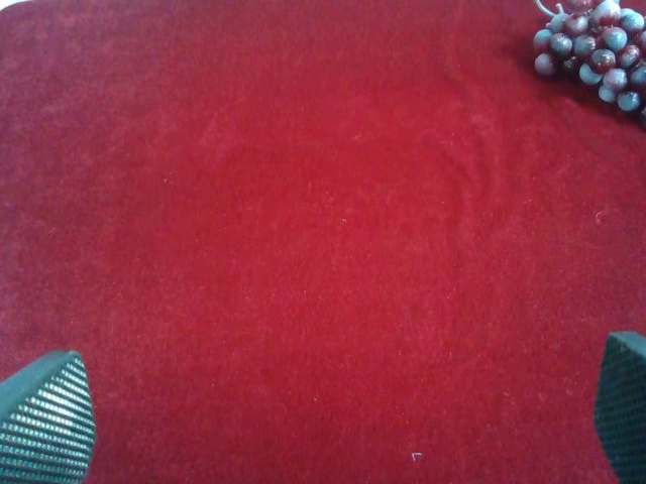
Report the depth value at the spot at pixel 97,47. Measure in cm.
56.0 centimeters
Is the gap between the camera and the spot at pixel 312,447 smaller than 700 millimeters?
yep
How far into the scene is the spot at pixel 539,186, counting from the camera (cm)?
45.6 centimeters
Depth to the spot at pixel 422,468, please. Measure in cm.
34.6 centimeters
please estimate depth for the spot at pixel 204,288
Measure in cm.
41.6 centimeters
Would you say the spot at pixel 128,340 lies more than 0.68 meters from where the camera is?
nope
